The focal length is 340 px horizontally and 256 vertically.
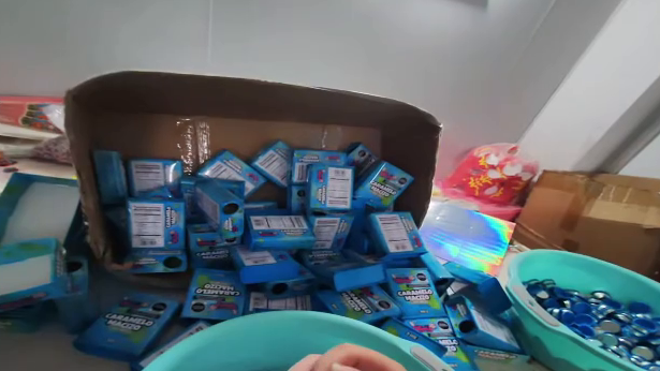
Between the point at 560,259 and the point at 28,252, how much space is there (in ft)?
2.67

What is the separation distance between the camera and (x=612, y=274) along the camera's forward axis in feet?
1.98

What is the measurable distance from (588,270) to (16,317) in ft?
2.86

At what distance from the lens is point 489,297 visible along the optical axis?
1.628 feet

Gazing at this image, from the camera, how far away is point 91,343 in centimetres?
32.8

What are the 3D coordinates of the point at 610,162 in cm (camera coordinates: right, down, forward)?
(126.9, -12.5, 168.1)

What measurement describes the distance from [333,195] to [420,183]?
15.7 cm

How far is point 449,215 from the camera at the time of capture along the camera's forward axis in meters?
0.91

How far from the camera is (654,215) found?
3.958ft

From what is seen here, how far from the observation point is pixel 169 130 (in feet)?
1.81

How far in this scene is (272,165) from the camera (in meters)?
0.61

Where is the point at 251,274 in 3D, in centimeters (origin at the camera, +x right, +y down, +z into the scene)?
(-10.7, 16.1, 43.6)

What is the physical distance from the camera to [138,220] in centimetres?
45.2

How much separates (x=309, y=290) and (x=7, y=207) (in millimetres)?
430

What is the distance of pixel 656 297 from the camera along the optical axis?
0.56 meters

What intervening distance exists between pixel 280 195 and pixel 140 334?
0.37 meters

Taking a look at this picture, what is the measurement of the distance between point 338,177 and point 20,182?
44.9 centimetres

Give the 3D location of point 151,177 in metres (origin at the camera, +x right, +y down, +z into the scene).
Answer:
(-0.278, -0.015, 0.515)
